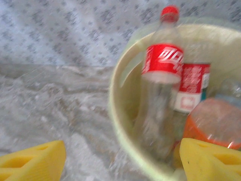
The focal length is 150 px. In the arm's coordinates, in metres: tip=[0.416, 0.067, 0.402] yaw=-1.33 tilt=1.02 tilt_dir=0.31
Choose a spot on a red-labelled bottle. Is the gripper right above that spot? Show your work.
Red-labelled bottle: at (161, 62)
Spot straight below the gripper: (138, 176)
Offset right in the picture ~ 0.052 m
Offset up in the picture ~ 0.129 m
Picture right, in the arm's axes = (cos(yaw), sin(yaw)) = (cos(-1.33), sin(-1.33)) = (0.238, -0.971)
Picture up, in the arm's axes = (-sin(yaw), cos(yaw)) = (0.971, 0.238)
Move = offset right * picture right + offset up * picture up = 0.052 * (0.238, -0.971) + 0.129 * (0.971, 0.238) = (0.138, -0.020) m
New position = tip + move = (0.416, 0.067) + (0.138, -0.020) = (0.554, 0.047) m
Distance to move = sqrt(0.138**2 + (-0.020)**2) = 0.139 m
Lined up (within 0.02 m)? 0.139 >= 0.02, so no
